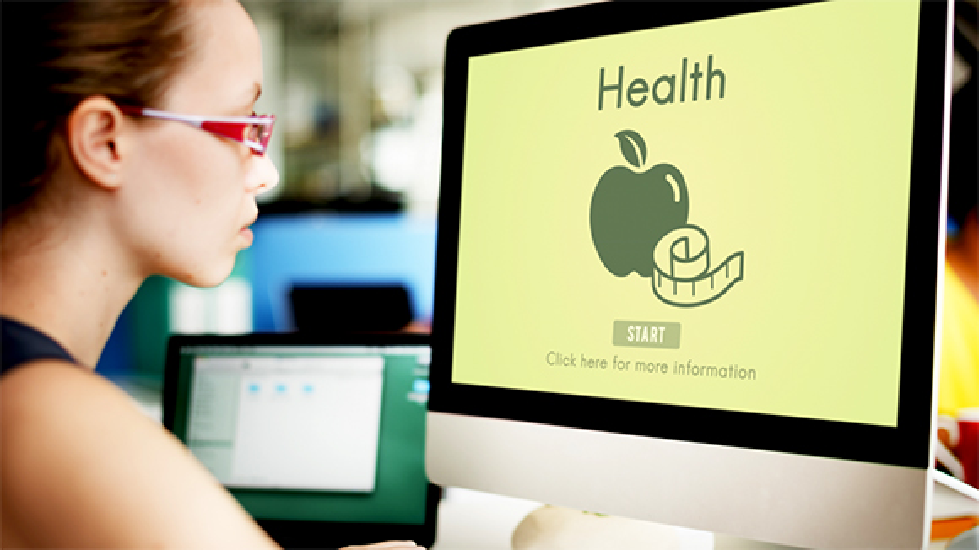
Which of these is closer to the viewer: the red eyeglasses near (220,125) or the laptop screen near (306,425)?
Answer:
Of the red eyeglasses near (220,125) and the laptop screen near (306,425), the camera is closer to the red eyeglasses.
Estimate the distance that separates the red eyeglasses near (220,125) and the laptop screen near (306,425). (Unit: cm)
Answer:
The laptop screen near (306,425) lies at a distance from the red eyeglasses near (220,125) of about 32.4 centimeters.
